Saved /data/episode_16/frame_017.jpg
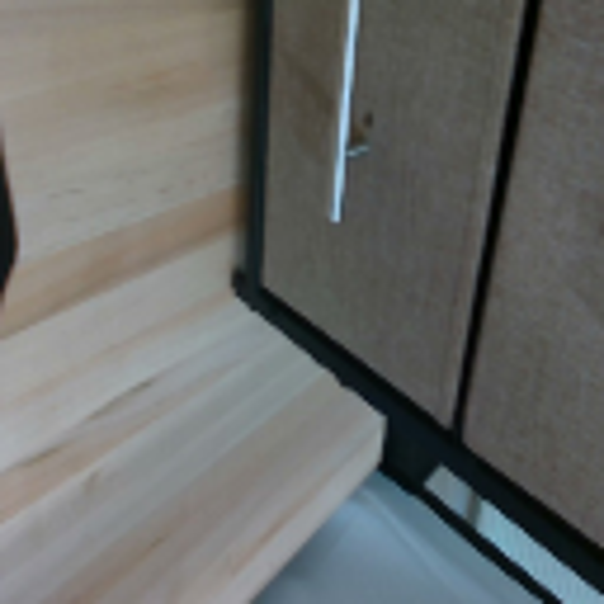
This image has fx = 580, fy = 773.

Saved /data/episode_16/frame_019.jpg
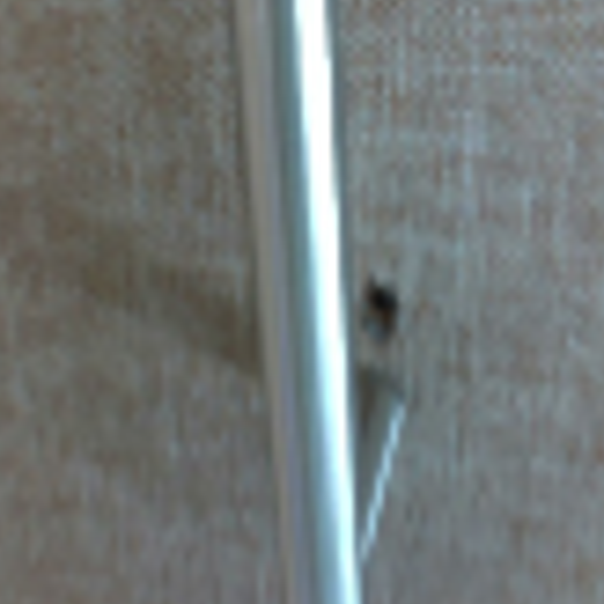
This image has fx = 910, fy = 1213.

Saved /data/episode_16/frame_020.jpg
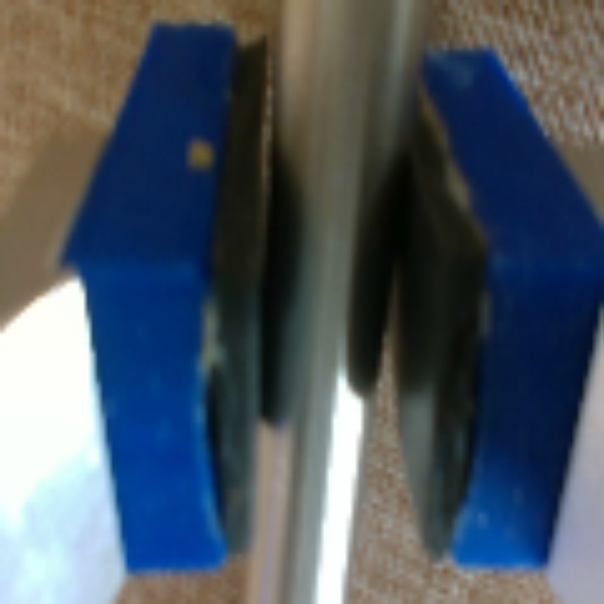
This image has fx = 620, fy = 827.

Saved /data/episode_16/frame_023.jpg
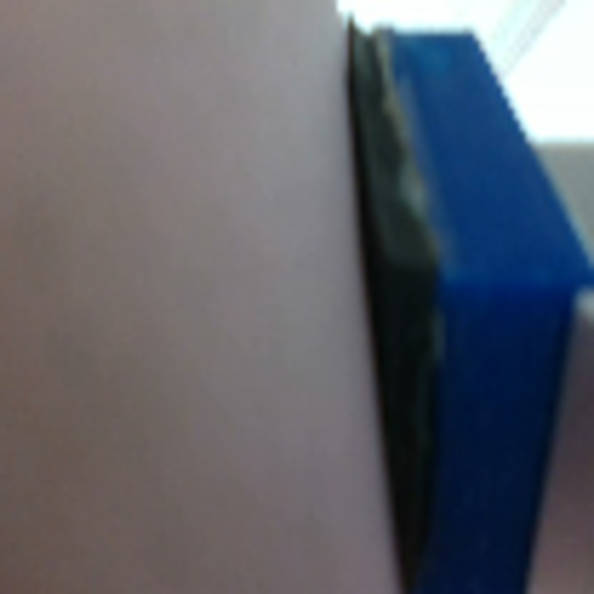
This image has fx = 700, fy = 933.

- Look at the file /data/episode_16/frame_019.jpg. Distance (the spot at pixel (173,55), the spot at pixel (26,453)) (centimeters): 7.1
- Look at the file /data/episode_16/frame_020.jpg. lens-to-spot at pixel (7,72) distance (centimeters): 40.9
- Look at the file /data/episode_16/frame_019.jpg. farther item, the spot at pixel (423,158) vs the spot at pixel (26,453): spot at pixel (26,453)
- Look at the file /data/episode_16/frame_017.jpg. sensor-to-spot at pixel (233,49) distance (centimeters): 48.9
